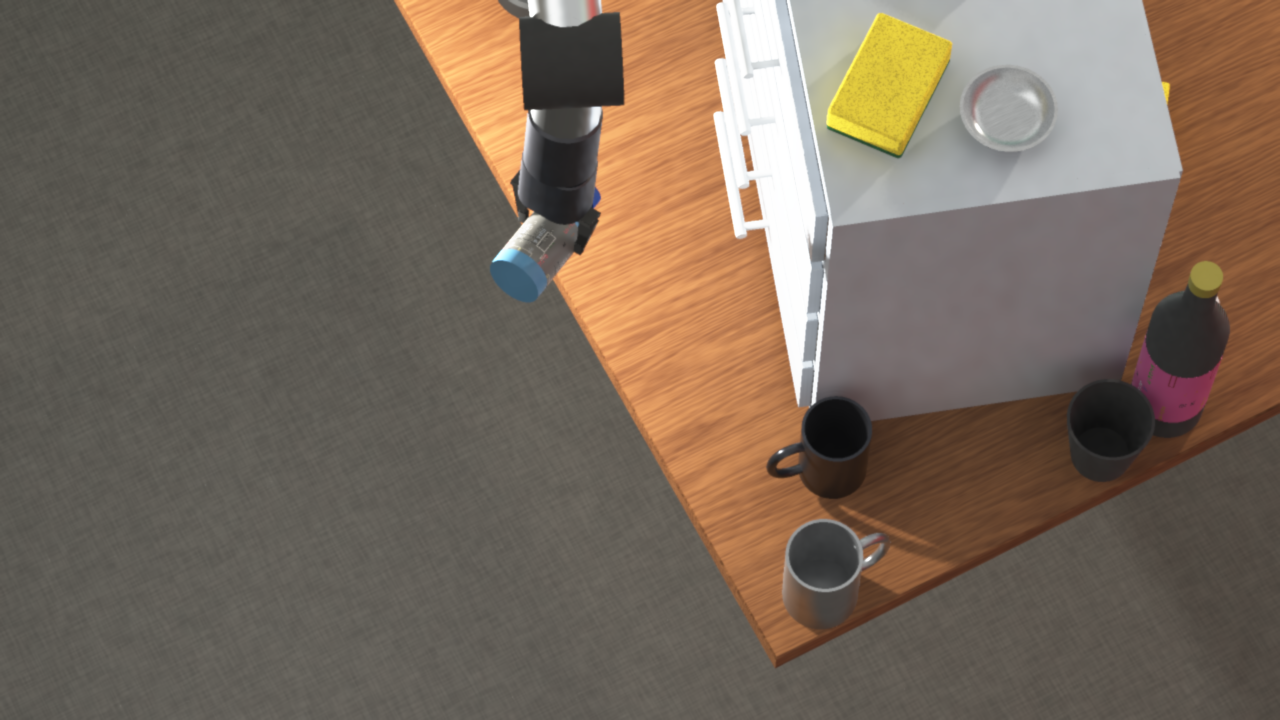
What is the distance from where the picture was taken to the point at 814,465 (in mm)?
3496

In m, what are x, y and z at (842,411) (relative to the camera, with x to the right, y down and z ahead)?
(0.198, 0.050, 3.520)

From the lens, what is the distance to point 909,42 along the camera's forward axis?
10.490ft

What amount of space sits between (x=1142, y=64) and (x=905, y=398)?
0.483 metres

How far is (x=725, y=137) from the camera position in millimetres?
3643

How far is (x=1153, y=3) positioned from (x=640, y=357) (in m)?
0.675

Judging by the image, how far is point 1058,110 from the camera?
3.207m

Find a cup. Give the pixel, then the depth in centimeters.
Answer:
(1108,428), 358.1 centimeters

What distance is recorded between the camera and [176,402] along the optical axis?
4564 mm

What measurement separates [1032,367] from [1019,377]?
24mm

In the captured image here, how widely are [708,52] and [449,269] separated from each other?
95.5 cm

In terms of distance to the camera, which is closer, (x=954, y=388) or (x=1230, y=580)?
(x=954, y=388)

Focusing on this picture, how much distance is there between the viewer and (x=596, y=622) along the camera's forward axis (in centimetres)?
444.2

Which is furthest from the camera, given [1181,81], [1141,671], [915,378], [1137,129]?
[1141,671]

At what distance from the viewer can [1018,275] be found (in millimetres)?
3320

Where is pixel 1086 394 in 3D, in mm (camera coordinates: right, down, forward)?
(437, 34, 3518)

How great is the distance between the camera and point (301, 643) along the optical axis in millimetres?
4433

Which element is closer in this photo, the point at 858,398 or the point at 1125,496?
the point at 858,398
